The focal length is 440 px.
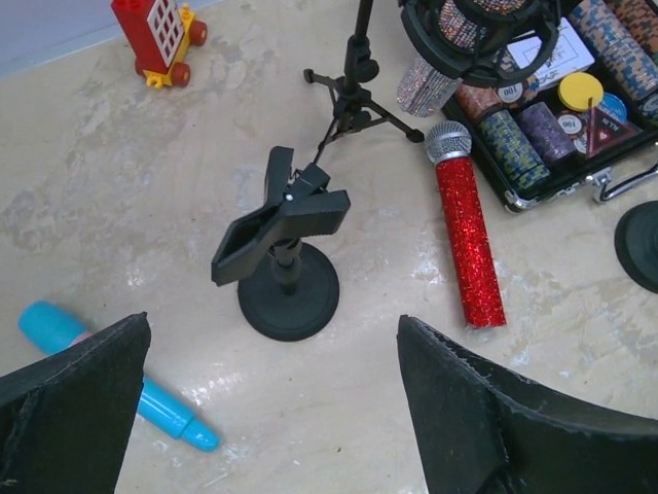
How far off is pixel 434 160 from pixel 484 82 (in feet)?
0.83

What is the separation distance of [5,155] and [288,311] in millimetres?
391

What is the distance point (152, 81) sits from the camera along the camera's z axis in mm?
517

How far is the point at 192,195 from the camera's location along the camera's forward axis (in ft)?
1.65

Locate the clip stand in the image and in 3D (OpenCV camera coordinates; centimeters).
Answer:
[286,298], at (-4.6, 5.5, 46.4)

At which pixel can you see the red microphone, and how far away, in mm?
(467,242), 476 mm

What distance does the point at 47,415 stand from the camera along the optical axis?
81 mm

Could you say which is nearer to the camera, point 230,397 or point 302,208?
point 302,208

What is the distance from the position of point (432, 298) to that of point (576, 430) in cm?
44.1

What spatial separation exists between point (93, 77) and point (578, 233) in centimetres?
61.6

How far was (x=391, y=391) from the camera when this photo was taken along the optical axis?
464mm

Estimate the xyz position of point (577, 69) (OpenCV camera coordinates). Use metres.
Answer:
(0.298, -0.213, 0.552)

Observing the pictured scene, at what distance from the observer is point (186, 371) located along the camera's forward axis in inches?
17.84

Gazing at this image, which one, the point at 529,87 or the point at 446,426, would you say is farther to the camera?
the point at 529,87

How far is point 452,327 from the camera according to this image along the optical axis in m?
0.49

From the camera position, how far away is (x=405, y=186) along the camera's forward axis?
0.53 metres

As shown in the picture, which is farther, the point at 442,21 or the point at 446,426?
the point at 442,21

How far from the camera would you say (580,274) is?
0.51 meters

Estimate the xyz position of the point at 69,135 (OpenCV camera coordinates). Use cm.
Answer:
(-31.6, -13.6, 51.3)
